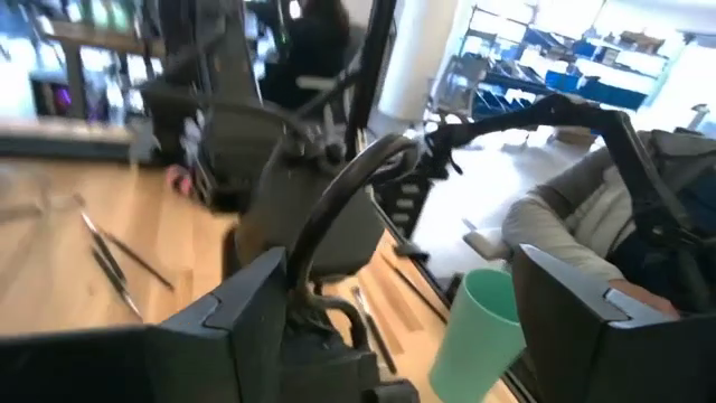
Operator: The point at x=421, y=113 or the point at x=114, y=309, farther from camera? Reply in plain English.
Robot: Looking at the point at x=421, y=113 and the point at x=114, y=309, the one further back is the point at x=421, y=113.
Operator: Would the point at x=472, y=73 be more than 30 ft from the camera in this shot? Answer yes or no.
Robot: no
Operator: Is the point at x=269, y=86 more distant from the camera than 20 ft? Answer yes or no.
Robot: no
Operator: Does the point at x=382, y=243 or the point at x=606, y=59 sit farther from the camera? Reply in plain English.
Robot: Of the point at x=382, y=243 and the point at x=606, y=59, the more distant from the viewpoint is the point at x=606, y=59.
